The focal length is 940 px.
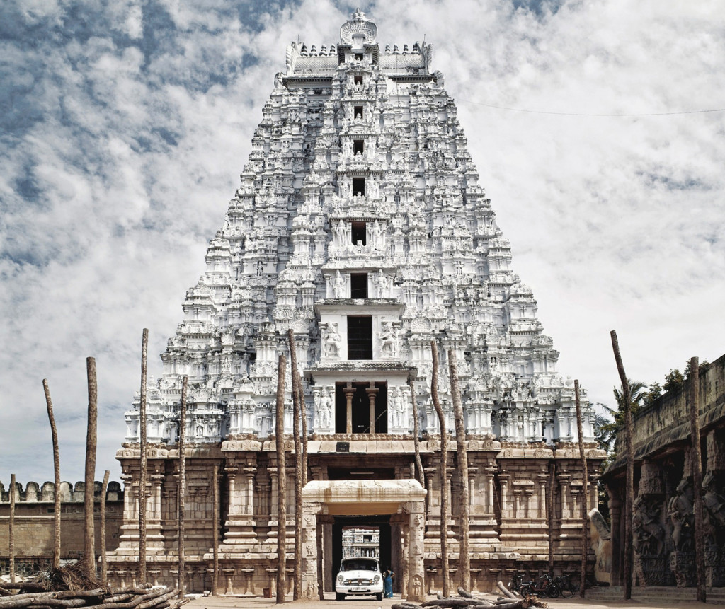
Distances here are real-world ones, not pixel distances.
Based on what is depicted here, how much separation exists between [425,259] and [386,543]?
1337 centimetres

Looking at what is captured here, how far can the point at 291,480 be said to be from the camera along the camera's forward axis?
36.9 meters

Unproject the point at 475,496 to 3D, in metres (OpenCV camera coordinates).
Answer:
(4.49, 7.65, 37.31)

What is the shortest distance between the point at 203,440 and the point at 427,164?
739 inches

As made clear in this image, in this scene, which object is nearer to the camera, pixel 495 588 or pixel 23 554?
pixel 495 588

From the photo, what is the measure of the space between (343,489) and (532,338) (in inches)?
791

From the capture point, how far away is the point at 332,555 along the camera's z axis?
3703 centimetres

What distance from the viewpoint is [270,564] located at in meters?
35.1

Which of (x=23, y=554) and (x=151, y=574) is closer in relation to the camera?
(x=151, y=574)

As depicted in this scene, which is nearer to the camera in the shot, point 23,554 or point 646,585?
point 646,585

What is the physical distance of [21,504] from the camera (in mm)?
44938

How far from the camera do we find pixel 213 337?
4331cm

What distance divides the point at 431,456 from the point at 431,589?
197 inches

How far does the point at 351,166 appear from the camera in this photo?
146 ft

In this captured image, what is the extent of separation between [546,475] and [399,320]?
900 cm

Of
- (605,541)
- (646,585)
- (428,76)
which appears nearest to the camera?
(646,585)

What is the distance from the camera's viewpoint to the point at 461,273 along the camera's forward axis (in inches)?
1789

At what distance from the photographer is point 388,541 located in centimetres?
4338

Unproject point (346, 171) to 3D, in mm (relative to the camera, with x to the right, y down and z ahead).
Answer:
(-753, -6295, 44406)

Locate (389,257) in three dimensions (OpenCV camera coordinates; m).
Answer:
(1.22, -2.12, 41.94)

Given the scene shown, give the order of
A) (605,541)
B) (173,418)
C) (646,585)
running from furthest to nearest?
1. (173,418)
2. (605,541)
3. (646,585)

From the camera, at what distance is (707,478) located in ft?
74.7

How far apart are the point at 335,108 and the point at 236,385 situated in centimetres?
1748
